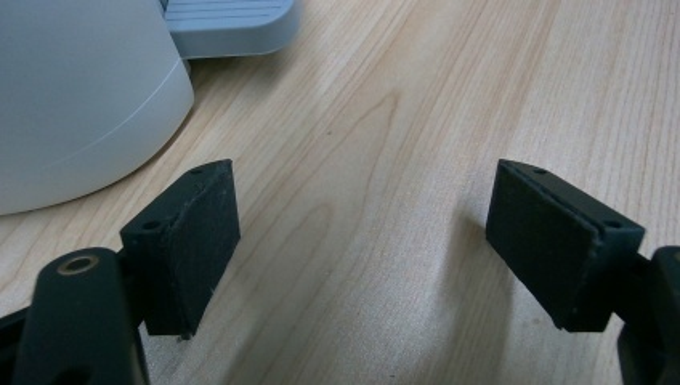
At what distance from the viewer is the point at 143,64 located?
0.290ft

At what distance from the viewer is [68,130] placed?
0.276 feet

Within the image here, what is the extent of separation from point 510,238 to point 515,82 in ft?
0.237

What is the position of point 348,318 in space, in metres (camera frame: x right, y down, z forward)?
(0.002, 0.034, 0.093)

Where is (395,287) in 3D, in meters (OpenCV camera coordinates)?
(0.015, 0.026, 0.097)

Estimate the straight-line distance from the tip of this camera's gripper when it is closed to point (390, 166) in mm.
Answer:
13

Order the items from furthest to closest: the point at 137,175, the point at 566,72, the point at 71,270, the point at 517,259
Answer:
the point at 566,72, the point at 137,175, the point at 517,259, the point at 71,270

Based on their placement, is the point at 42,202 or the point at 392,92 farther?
the point at 392,92

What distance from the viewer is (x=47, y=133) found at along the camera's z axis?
0.082 meters

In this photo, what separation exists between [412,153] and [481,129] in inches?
1.05

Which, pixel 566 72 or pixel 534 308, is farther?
pixel 566 72

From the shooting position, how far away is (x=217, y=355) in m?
0.089

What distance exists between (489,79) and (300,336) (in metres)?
0.111

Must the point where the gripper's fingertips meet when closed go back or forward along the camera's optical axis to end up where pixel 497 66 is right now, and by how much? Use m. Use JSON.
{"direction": "forward", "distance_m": 0.025}

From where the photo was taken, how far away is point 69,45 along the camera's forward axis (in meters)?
0.073

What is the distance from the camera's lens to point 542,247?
0.244ft

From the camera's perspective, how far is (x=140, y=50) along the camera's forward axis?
8.6 centimetres

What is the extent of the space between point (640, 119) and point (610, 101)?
11mm

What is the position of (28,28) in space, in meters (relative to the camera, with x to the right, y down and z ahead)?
(-0.061, -0.032, 0.067)

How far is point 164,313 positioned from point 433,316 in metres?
0.066

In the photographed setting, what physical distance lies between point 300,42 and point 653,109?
0.433 feet

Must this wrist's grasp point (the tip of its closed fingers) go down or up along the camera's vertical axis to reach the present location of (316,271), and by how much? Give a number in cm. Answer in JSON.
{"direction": "down", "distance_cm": 2.7}

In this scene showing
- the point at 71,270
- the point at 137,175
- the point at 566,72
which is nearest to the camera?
the point at 71,270

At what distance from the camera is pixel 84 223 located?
0.104 m

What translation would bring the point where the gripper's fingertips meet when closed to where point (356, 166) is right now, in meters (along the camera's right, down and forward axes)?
(0.001, -0.004, 0.005)

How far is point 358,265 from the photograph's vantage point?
99 mm

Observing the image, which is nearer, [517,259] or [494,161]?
[517,259]
